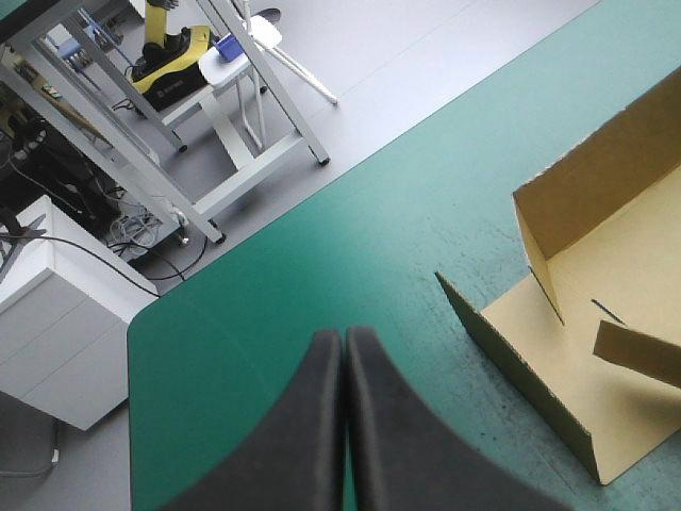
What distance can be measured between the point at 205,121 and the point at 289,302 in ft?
7.523

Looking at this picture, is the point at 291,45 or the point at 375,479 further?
the point at 291,45

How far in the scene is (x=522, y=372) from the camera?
0.379 m

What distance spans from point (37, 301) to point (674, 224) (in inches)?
55.09

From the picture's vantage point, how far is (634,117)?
471mm

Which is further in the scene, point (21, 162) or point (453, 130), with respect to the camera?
point (21, 162)

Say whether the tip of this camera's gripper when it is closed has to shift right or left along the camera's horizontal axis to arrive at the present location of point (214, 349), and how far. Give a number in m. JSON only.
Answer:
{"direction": "left", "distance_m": 0.149}

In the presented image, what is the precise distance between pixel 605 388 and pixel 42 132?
203.4 centimetres

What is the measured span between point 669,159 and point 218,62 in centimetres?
214.9

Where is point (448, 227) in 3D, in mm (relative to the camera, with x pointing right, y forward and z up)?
(126, 593, 2)

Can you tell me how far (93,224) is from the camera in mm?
1967

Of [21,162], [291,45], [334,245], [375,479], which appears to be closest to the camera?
[375,479]

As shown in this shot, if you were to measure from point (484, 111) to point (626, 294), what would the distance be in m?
0.319

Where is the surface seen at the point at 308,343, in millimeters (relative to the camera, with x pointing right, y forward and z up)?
(-31, 579, -126)

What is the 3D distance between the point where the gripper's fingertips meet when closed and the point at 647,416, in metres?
0.369

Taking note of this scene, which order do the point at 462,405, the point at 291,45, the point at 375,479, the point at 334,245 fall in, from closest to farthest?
1. the point at 375,479
2. the point at 462,405
3. the point at 334,245
4. the point at 291,45

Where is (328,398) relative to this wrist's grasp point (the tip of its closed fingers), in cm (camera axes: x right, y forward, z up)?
(-0.3, -3.4, 0.4)

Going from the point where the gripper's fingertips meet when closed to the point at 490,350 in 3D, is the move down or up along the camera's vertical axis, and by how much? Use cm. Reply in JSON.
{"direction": "down", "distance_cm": 7.2}

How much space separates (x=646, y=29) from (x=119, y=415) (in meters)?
1.629

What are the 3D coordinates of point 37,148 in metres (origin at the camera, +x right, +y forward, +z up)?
(-1.062, 1.892, 0.287)

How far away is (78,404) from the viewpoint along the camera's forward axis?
1.549 m

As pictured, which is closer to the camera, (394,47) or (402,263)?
(402,263)

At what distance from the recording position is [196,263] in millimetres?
1954

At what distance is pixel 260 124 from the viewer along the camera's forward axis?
91.68 inches

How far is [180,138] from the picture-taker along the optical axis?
2.719 metres

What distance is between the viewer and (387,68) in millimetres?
2229

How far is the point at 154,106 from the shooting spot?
276.3cm
